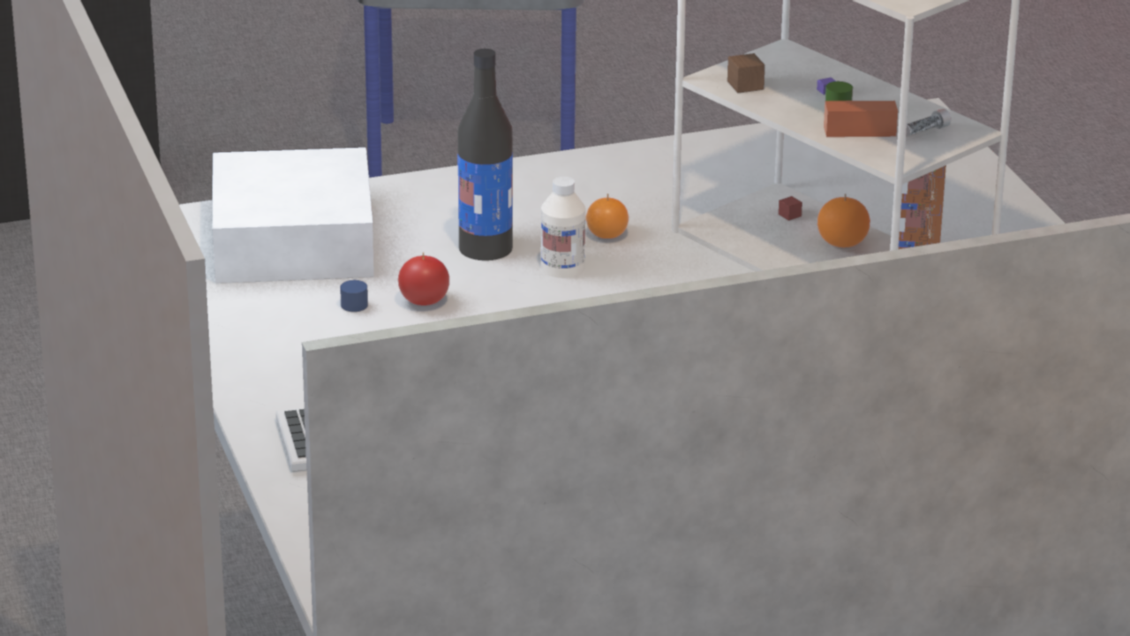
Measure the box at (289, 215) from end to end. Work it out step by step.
Physical size ~ 21.6 cm
Opposite edges: (213, 218), (371, 212)
Size in the image = sqrt((371 - 213)**2 + (218 - 212)**2) = 158 px
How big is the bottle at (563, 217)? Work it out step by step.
Physical size ~ 14.3 cm
Opposite edges: (563, 177), (563, 277)
Size in the image = 277 - 177 = 100 px
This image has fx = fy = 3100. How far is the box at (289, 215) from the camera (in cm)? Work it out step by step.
Depth = focal length * physical size / size in the image = 3100 * 21.6 / 158 = 423.8 cm
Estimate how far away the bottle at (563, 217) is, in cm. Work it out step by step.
Depth = focal length * physical size / size in the image = 3100 * 14.3 / 100 = 443.3 cm
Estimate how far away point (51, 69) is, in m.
3.964
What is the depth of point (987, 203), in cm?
449.2
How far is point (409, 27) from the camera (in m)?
6.900
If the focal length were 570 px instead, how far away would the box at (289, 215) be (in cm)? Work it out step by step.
Depth = focal length * physical size / size in the image = 570 * 21.6 / 158 = 77.9 cm
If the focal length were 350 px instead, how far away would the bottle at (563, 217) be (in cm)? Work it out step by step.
Depth = focal length * physical size / size in the image = 350 * 14.3 / 100 = 50.0 cm
